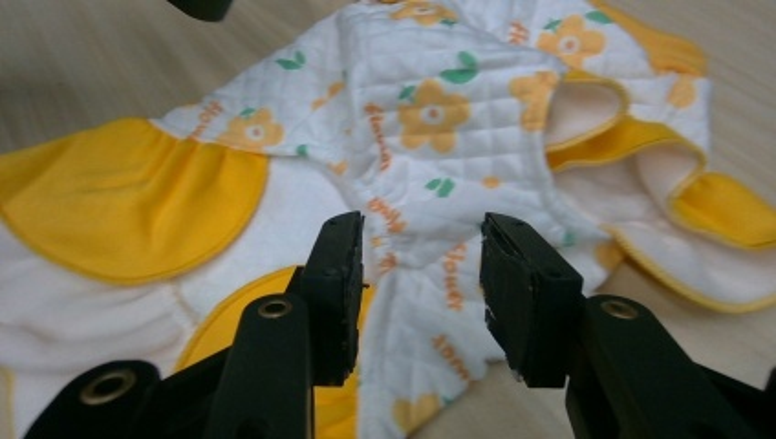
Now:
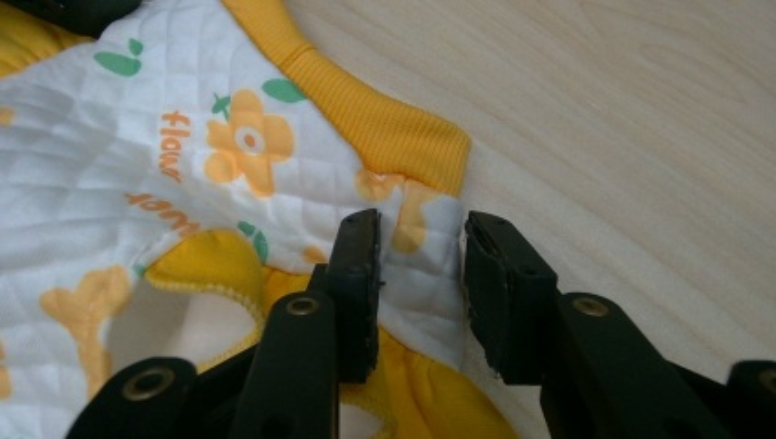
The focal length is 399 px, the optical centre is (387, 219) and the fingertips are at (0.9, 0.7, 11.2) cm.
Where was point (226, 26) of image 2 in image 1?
out of view
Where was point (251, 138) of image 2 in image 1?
[572, 43]
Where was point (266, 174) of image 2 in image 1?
[577, 64]
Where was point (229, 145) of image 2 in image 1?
[553, 48]
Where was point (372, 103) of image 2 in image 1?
[652, 33]
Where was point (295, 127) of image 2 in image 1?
[607, 36]
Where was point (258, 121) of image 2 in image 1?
[580, 33]
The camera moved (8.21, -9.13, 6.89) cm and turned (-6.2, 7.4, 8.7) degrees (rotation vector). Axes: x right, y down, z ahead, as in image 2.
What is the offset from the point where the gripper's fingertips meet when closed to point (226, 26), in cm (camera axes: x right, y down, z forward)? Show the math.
In image 1: out of view, so can't triangulate
Depth by eye ≈ 11.8 cm
Right of the camera = (x - centre x) · depth / focal length = (226 - 387) · 11.8 / 399 = -4.8 cm
Down from the camera = (y - centre y) · depth / focal length = (26 - 219) · 11.8 / 399 = -5.7 cm
From the fingertips = (right, down, depth) - fingertips = (-4.8, -5.7, 11.8) - (0.9, 0.7, 11.2) = (-5.7, -6.4, 0.6) cm
Would the fingertips close on that exact spot? no
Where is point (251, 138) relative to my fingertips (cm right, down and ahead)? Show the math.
In image 1: (572, 43)
Lens distortion: small
Without the rotation = (572, 43) rotated by (6.2, -7.4, -8.7) degrees = (490, -24)
Disparity in x = 490 - 251 = 239 px
Pixels from centre = 490 - 387 = 103 px
Depth = (focal length · move right - pixels from centre · move ahead) / disparity = (399 · 8.21 - 103 · 6.89) / 239 = (3275.79 - 709.67) / 239 = 2566.12 / 239 = 10.7 cm
Right of the camera = (x - centre x) · depth / focal length = (251 - 387) · 10.7 / 399 = -3.6 cm
Down from the camera = (y - centre y) · depth / focal length = (138 - 219) · 10.7 / 399 = -2.2 cm
From the fingertips = (right, down, depth) - fingertips = (-3.6, -2.2, 10.7) - (0.9, 0.7, 11.2) = (-4.5, -2.9, -0.5) cm
Would the fingertips close on that exact spot? no
